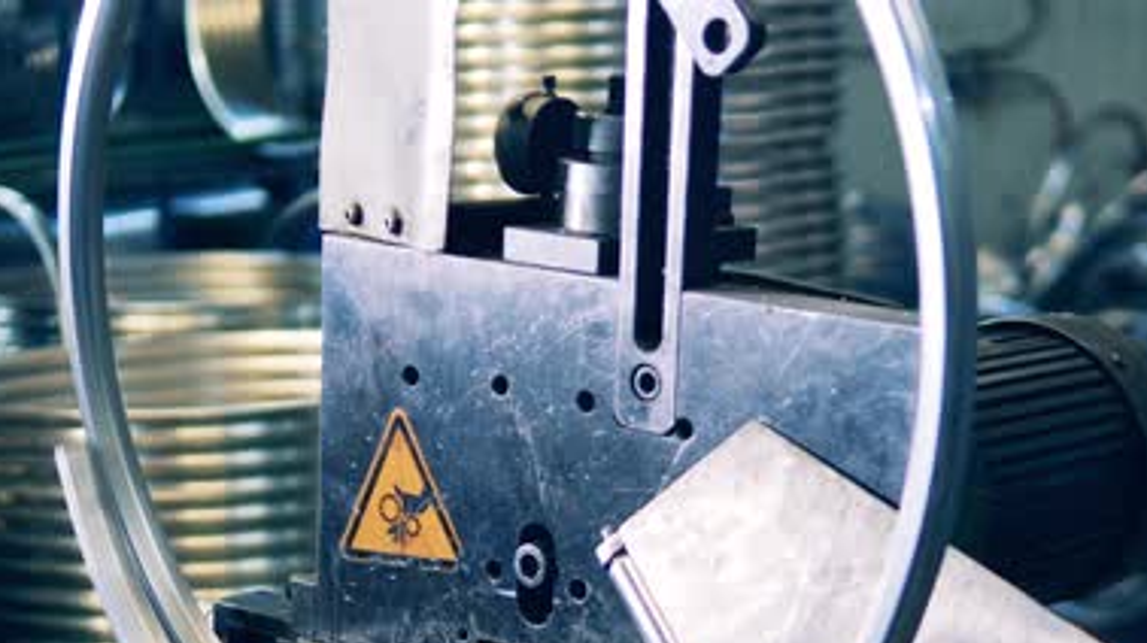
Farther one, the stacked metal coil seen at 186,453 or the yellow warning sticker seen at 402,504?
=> I think the stacked metal coil.
